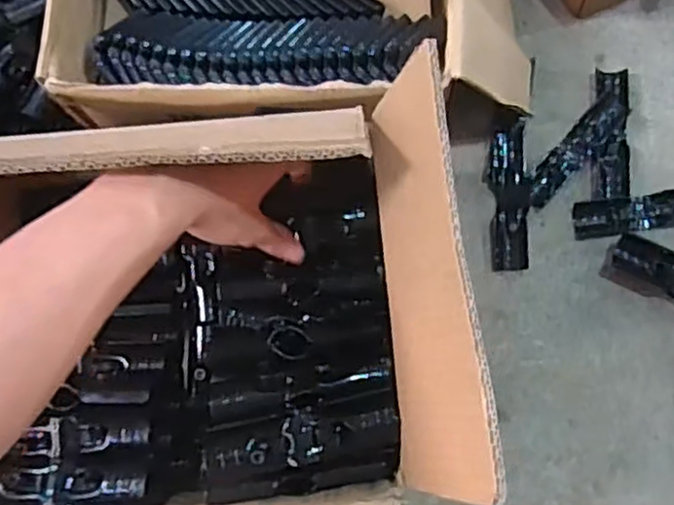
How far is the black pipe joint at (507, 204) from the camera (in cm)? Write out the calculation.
Edge pixels: (503, 127), (511, 271)
True size ≈ 13.4 cm
Size in pixels = √((511 - 503)² + (271 - 127)²) = 144 px
Focal length ≈ 720 px
Depth = focal length × true size / size in pixels = 720 × 13.4 / 144 = 67.0 cm
